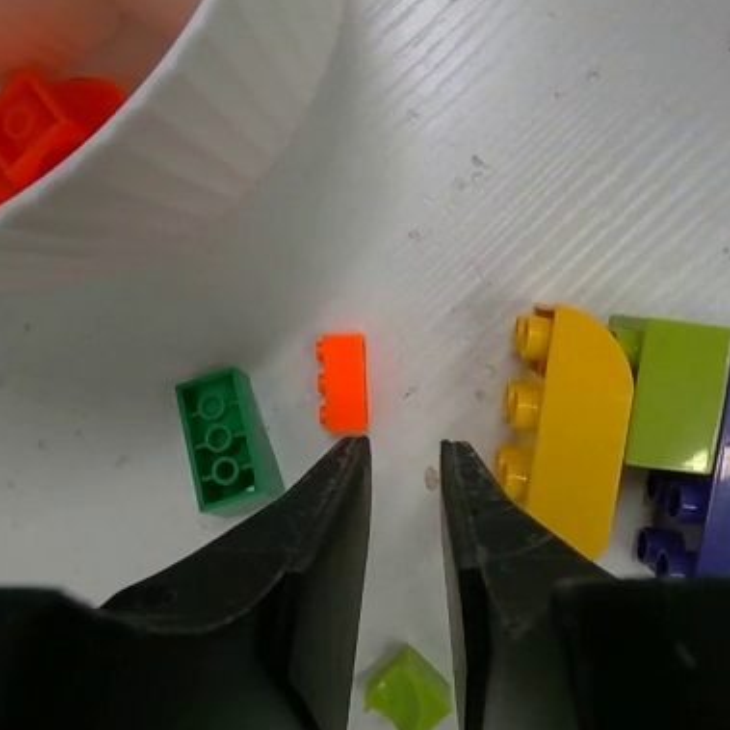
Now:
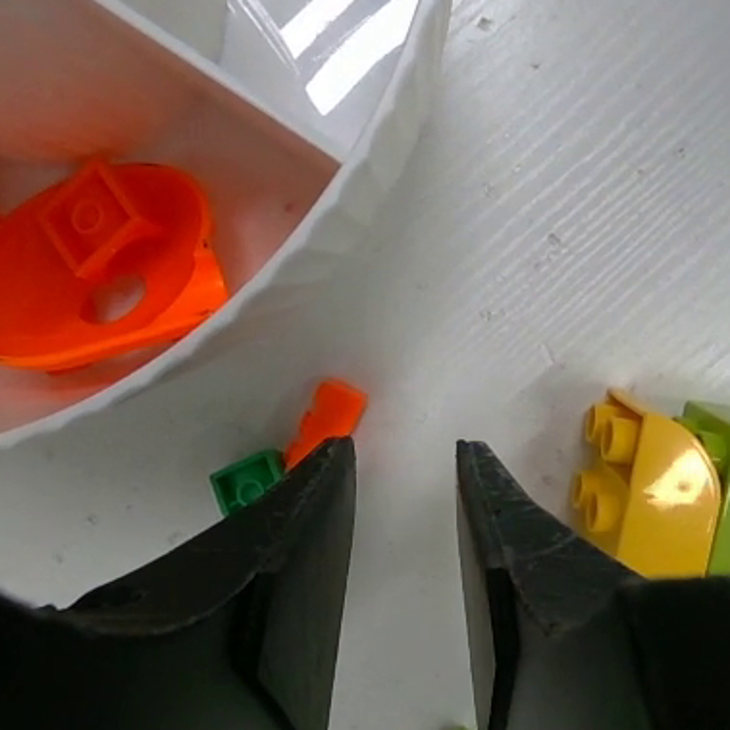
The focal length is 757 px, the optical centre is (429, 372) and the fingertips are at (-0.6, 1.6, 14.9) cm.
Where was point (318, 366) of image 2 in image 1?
[259, 287]
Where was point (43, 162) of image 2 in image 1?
out of view
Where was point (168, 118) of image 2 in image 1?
[97, 39]
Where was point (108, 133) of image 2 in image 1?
[37, 45]
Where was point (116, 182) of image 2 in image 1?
[45, 90]
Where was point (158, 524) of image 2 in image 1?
[109, 451]
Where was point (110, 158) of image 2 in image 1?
[40, 74]
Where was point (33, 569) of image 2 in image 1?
out of view
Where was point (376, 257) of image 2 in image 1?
[309, 182]
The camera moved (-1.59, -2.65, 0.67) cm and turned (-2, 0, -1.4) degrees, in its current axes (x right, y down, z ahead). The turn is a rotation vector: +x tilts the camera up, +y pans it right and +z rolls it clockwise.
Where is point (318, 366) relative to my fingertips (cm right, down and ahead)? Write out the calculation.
Match in image 1: (259, 287)
Lens distortion: small
With the camera's turn undone = (259, 287) rotated by (2, 0, 1.4) degrees = (261, 256)
Shift in y = 256 - 366 = -110 px
Pixels from centre = 256 - 372 = -116 px
Depth = (focal length · move down - pixels from centre · move ahead) / shift = (757 · (-2.65) - (-116) · 0.67) / (-110) = (-2006.05 - (-77.72)) / (-110) = -1928.33 / (-110) = 17.5 cm
Right of the camera = (x - centre x) · depth / focal length = (318 - 429) · 17.5 / 757 = -2.6 cm
Down from the camera = (y - centre y) · depth / focal length = (366 - 372) · 17.5 / 757 = -0.1 cm
Offset = (right, down, depth) - fingertips = (-2.6, -0.1, 17.5) - (-0.6, 1.6, 14.9) = (-2.0, -1.7, 2.6) cm
Between the fingers? no
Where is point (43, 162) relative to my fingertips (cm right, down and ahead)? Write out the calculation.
Match in image 1: out of view, so can't triangulate
Depth ≈ 13.9 cm
Right of the camera = (x - centre x) · depth / focal length = (43 - 429) · 13.9 / 757 = -7.1 cm
Down from the camera = (y - centre y) · depth / focal length = (162 - 372) · 13.9 / 757 = -3.9 cm
Offset = (right, down, depth) - fingertips = (-7.1, -3.9, 13.9) - (-0.6, 1.6, 14.9) = (-6.5, -5.5, -1.0) cm
Between the fingers? no
